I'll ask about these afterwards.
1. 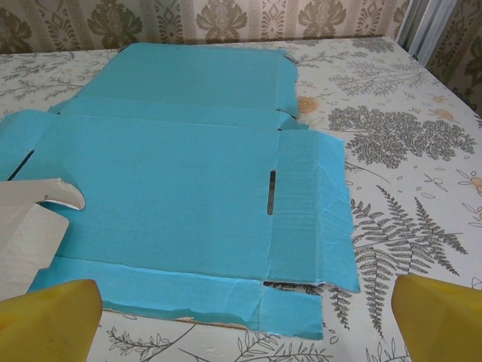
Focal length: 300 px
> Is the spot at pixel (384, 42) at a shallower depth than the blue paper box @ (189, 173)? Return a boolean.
false
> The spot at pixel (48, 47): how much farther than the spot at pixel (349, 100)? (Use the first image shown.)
3 in
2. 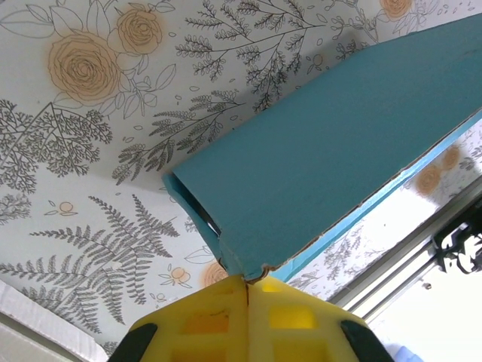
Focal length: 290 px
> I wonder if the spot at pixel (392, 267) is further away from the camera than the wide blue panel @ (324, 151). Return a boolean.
true
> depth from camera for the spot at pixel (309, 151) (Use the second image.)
5 in
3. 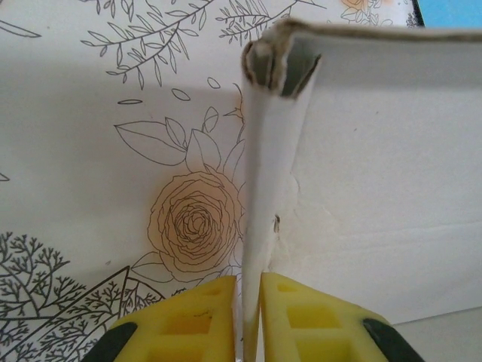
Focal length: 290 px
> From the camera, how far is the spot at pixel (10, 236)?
3 in
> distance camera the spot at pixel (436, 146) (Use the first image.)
10 in
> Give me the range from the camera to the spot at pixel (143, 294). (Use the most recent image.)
4 in
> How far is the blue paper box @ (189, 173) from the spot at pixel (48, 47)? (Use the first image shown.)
13 in
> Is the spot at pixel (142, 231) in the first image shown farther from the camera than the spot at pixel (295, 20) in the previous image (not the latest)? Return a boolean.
false
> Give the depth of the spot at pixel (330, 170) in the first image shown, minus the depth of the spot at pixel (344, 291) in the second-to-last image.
-5 in
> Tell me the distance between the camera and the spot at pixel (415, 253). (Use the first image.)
7 in
